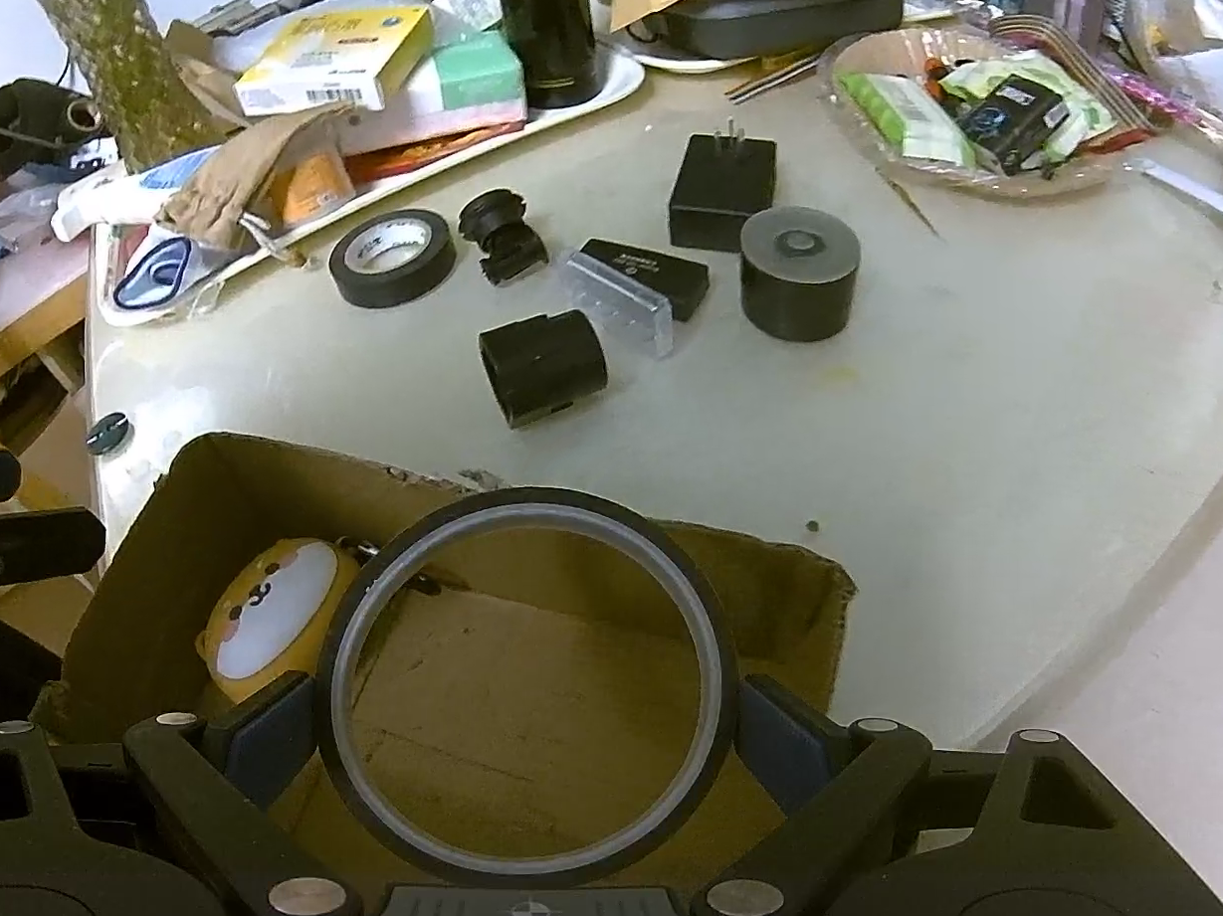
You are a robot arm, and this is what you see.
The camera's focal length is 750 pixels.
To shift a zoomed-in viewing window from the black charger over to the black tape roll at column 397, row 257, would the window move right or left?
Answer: Left
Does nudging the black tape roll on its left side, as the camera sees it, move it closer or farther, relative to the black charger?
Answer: Closer
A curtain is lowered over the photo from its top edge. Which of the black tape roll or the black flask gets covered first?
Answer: The black flask
